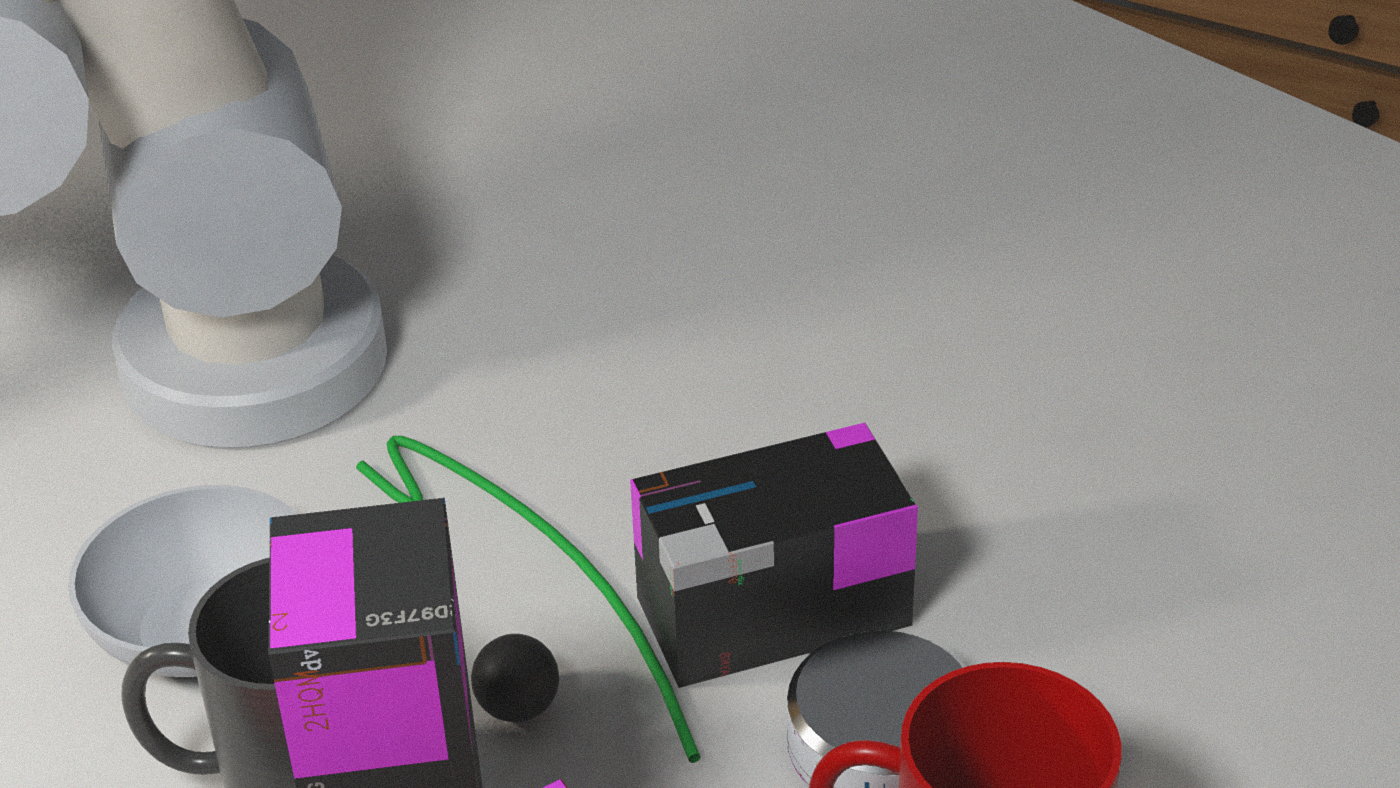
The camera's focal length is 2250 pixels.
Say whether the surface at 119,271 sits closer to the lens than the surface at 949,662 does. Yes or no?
No
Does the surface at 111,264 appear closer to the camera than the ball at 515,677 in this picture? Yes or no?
No
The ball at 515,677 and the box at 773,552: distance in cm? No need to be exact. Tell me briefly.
Somewhere around 13 centimeters.
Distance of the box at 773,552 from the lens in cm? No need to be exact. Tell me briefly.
100 centimeters or so.
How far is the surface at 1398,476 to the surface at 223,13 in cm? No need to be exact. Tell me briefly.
Roughly 62 centimeters.
